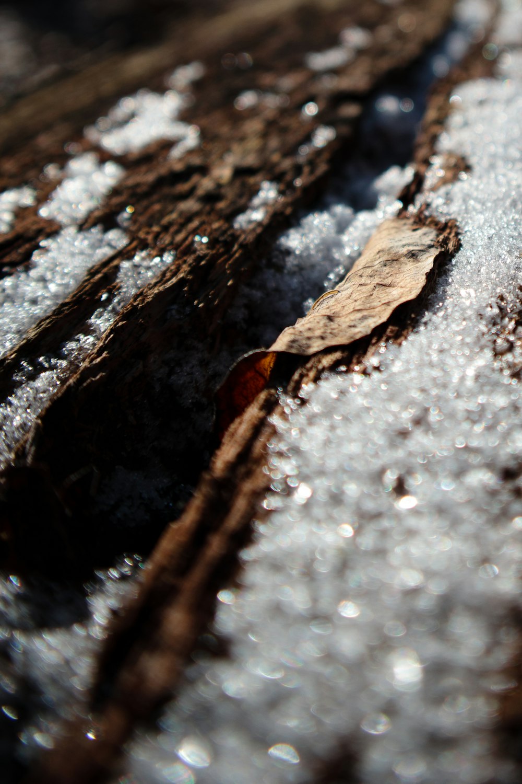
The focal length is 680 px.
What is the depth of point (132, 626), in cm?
8.1
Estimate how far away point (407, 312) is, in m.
0.10
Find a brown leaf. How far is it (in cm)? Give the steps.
Pixel: (343, 309)
Edge pixels: (216, 417), (438, 229)
Size in pixels = sqrt((438 - 216)^2 + (417 - 229)^2) = 291 px
Physical size: about 4.5 cm
Distance = focal length * physical size / size in pixels = 680 * 4.5 / 291 = 10.5 cm
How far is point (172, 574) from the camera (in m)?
0.08
